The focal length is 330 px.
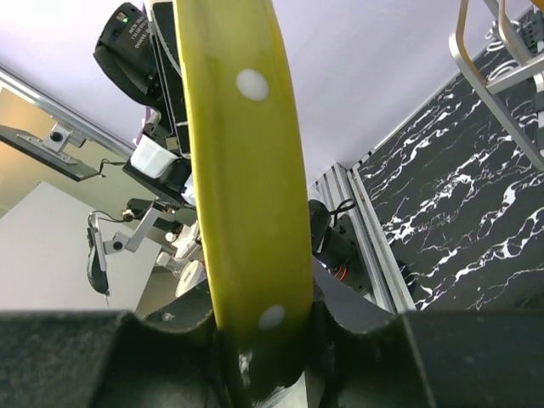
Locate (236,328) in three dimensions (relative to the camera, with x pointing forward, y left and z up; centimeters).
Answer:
(7.6, 0.9, -2.8)

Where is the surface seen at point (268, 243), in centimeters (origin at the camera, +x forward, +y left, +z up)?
(7.2, 0.2, -0.8)

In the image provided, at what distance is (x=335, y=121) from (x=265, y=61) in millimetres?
756

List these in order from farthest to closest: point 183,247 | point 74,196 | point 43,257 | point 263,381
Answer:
1. point 74,196
2. point 43,257
3. point 183,247
4. point 263,381

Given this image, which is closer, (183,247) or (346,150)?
(346,150)

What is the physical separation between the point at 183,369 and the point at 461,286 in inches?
17.06

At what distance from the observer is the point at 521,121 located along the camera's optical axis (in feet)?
1.538

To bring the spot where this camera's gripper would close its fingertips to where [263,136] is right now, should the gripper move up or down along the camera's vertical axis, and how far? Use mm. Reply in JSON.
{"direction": "up", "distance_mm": 34}

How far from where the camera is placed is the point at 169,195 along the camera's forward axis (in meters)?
0.593

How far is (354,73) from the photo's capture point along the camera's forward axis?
72.6 cm

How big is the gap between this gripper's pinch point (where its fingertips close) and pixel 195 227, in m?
1.397

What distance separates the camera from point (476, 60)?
2.040ft

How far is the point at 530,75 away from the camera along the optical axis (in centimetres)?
24.9

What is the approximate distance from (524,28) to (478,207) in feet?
1.139

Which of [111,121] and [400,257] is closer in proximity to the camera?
[400,257]

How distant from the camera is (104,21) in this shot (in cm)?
65.5

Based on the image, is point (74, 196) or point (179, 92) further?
point (74, 196)

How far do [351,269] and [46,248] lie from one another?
2032mm

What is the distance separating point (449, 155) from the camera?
54.8 cm

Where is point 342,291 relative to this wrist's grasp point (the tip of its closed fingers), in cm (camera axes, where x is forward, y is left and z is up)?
(-5.4, -2.1, -0.4)

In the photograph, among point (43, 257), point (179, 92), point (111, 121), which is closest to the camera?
point (179, 92)

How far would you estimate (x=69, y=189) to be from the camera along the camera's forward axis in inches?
86.17

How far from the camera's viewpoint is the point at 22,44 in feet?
2.252

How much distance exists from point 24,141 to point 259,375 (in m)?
0.819

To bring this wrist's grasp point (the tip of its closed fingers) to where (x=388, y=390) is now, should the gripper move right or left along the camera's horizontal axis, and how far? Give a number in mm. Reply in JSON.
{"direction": "right", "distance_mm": 19}

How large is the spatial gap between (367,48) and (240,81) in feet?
2.392

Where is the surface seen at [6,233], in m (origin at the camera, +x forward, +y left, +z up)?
(1.902, 1.555, -0.148)
